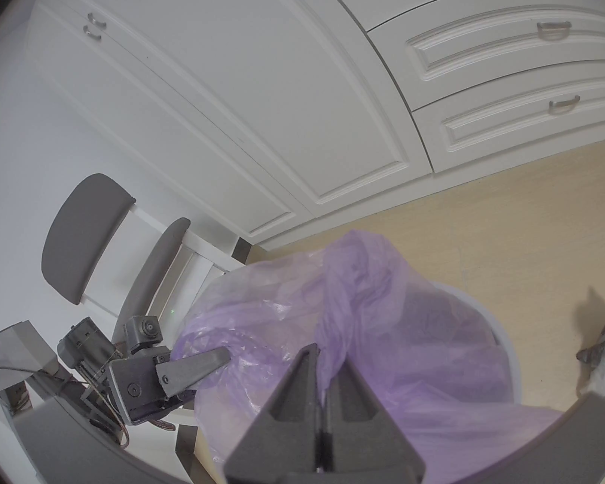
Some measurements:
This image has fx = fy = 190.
1. At what distance from the camera does the surface at 323,77 appear in centimetres? Answer in a sentence.
The camera depth at the surface at 323,77 is 31.8 cm.
2. From the camera, how far is the surface at 316,213 in centimetres? Answer in a sentence.
Relative to the camera, the surface at 316,213 sits at a depth of 66.3 cm.
3. Find the real distance, not the image one, between the surface at 177,240 and the surface at 144,271. Report lengths in centimetres. Answer in a sentence.
The surface at 144,271 lies at a distance from the surface at 177,240 of about 8.0 cm.
4. please estimate depth for the surface at 177,240
Report lengths in centimetres. Answer in a sentence.
The range from the camera to the surface at 177,240 is 27.4 cm.
5. Please tell me whether the surface at 379,163 or the surface at 347,108 is farther from the camera. Answer in a sentence.
Depth comparison of the surface at 379,163 and the surface at 347,108: the farther is the surface at 379,163.
6. What's the depth to the surface at 174,269 in centimetres? Answer in a sentence.
The camera sees the surface at 174,269 at a depth of 28.5 cm.
7. So how far away from us is the surface at 144,271 in this picture in centimetres? Answer in a sentence.
In camera coordinates, the surface at 144,271 has a depth of 26.5 cm.
